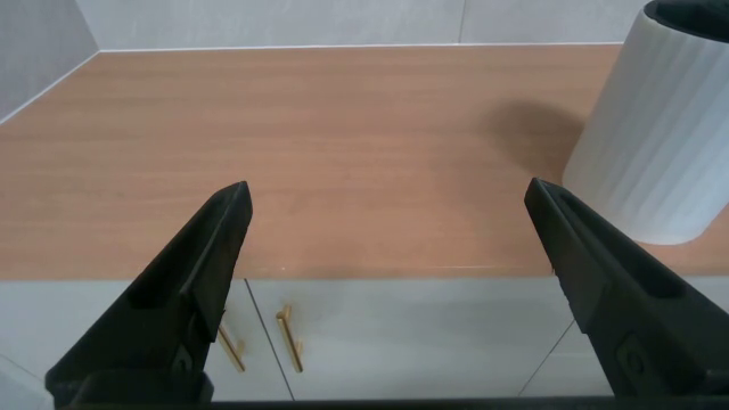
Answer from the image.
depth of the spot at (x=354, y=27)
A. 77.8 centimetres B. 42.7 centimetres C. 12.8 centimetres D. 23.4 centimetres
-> A.
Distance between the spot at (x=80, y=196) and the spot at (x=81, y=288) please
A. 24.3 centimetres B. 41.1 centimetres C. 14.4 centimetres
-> C.
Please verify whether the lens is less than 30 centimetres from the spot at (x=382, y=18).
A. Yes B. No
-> B.
